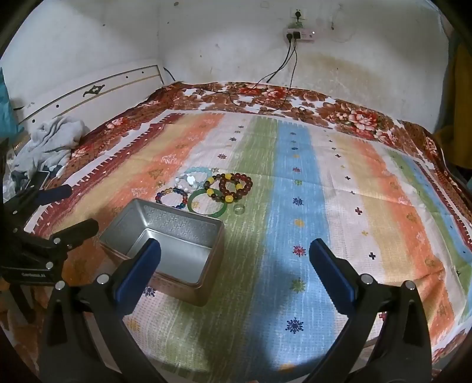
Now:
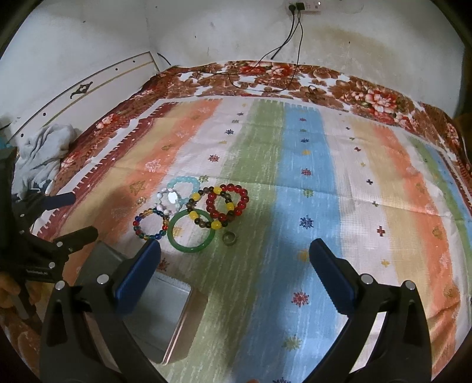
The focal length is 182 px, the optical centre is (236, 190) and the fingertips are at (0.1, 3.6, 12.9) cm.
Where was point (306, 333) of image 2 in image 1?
[308, 277]
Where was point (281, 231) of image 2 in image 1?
[279, 206]
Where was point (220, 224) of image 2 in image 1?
[232, 197]
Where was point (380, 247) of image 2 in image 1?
[359, 222]
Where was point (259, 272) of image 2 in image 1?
[264, 232]
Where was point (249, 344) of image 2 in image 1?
[262, 287]
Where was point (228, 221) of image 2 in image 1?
[237, 198]
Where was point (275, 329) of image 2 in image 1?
[282, 273]
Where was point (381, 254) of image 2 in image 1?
[361, 228]
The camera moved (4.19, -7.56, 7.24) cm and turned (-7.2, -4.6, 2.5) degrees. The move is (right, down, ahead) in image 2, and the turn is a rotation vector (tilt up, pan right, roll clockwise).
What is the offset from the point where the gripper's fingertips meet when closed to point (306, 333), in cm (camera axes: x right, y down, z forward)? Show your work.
Same point in image 1: (308, 277)
Lens distortion: too large to triangulate
Estimated depth ≈ 15.0 cm
Right of the camera ≈ 8.2 cm
Down from the camera ≈ 16.6 cm
Offset = (right, down, depth) - fingertips = (8.2, 16.6, 15.0) - (0.1, 3.6, 12.9) = (8.1, 13.0, 2.1) cm
Between the fingers? no
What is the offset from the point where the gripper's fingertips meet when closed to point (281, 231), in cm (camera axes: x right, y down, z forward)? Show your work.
Same point in image 1: (279, 206)
Lens distortion: small
Without the rotation = (279, 206) rotated by (7.2, 4.6, -2.5) degrees = (295, 181)
Parallax in y = 181 - 231 = -50 px
Pixels from centre = 181 - 190 = -9 px
Depth = (focal length * move down - pixels from centre * move ahead) / parallax = (182 * (-7.56) - (-9) * 7.24) / (-50) = (-1375.92 - (-65.16)) / (-50) = -1310.76 / (-50) = 26.2 cm
Right of the camera ≈ 6.8 cm
Down from the camera ≈ 6.2 cm
Offset = (right, down, depth) - fingertips = (6.8, 6.2, 26.2) - (0.1, 3.6, 12.9) = (6.7, 2.6, 13.3) cm
Between the fingers? no
